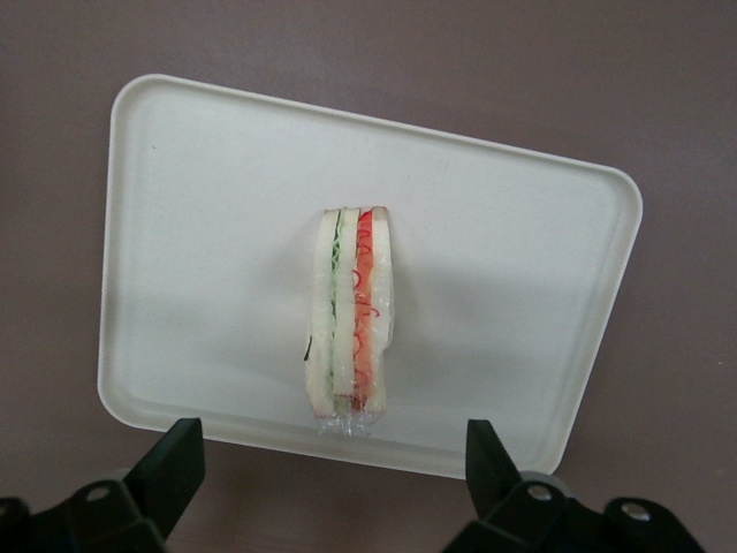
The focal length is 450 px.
How big is the depth gap between the cream tray seen at 209,229 and the sandwich seen at 349,322?
0.054 m

How far are the sandwich seen at 349,322 and the spot at pixel 171,256 from each other?
0.155 m

Quick one: depth of the spot at pixel 714,449?
0.379 m

